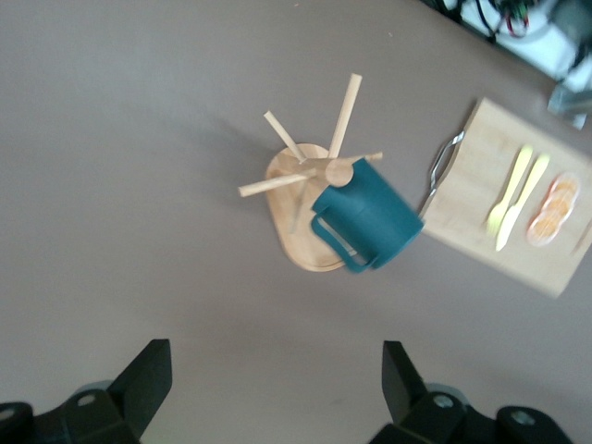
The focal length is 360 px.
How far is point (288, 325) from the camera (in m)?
0.634
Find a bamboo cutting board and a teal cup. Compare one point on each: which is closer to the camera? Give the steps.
Bamboo cutting board: at (474, 182), depth ≈ 61.3 cm
Teal cup: at (364, 221), depth ≈ 33.5 cm
Compare the depths: 33.5 < 61.3
Closer: teal cup
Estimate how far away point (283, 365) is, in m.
0.646
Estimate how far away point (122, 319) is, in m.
0.594
